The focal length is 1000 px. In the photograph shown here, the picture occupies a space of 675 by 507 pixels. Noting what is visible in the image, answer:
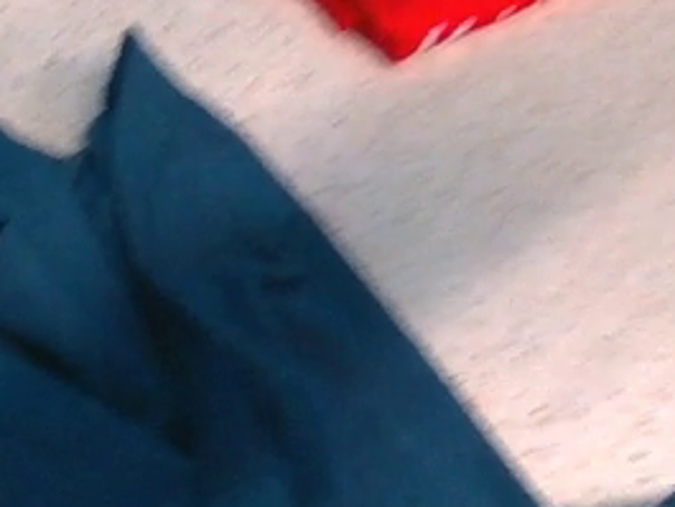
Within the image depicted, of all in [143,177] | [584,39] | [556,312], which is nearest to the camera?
[143,177]

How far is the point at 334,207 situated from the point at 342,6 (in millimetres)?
129

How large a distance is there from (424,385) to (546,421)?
5.6 cm

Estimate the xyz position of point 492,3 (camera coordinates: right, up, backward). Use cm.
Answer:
(8.2, 13.2, -53.9)

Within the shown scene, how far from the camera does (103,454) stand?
31.0cm

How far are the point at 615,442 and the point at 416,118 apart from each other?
18.4cm

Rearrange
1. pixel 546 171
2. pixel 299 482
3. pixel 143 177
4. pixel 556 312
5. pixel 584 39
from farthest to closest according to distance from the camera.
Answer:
pixel 584 39 > pixel 546 171 > pixel 556 312 > pixel 143 177 > pixel 299 482

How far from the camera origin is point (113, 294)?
345 millimetres

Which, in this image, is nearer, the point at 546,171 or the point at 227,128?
the point at 227,128

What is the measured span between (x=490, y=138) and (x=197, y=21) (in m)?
0.156

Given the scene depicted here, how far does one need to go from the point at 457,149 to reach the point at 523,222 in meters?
0.050

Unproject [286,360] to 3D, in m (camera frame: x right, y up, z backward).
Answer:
(-0.018, -0.038, -0.350)

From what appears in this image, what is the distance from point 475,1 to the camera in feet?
1.742

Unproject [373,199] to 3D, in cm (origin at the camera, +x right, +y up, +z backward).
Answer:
(1.6, 2.4, -45.0)

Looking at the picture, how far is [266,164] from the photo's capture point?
1.366ft

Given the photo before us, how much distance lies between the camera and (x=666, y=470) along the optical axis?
398 millimetres

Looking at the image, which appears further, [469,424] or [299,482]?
[469,424]

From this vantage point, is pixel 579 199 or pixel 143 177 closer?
pixel 143 177

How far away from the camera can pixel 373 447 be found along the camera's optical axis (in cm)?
33.9

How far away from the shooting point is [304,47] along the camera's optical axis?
0.504 m

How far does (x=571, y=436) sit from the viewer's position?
1.301 ft

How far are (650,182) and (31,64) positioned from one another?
1.004 ft

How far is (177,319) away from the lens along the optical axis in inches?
13.62
